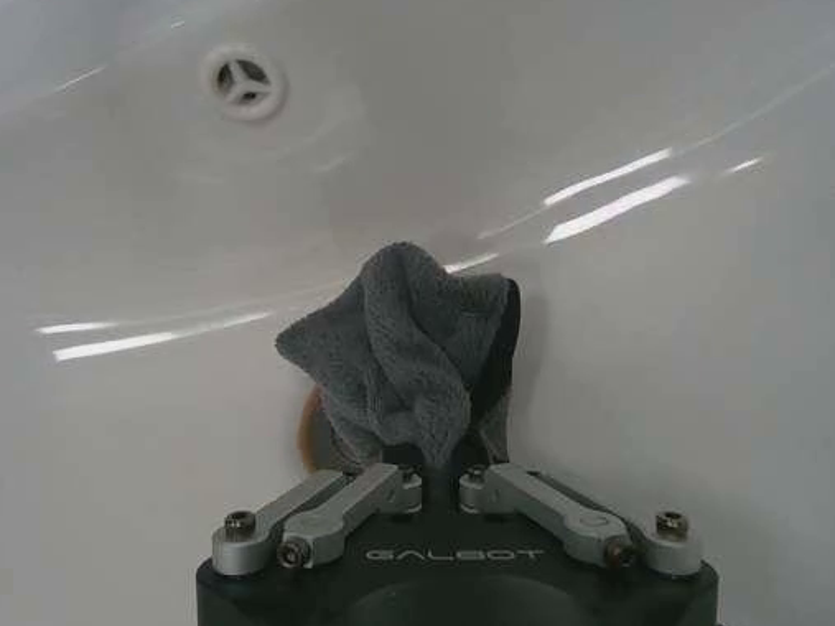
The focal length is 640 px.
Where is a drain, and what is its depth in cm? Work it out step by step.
Location: (241, 79)
Edges: (223, 49), (269, 118)
Apparent size = √((269 − 223)² + (118 − 49)²) = 83 px
True size ≈ 2.8 cm
Depth = focal length × true size ÷ apparent size = 640 × 2.8 ÷ 83 = 21.6 cm
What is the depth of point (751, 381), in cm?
20.3
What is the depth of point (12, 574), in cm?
29.4
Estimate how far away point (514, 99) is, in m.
0.222
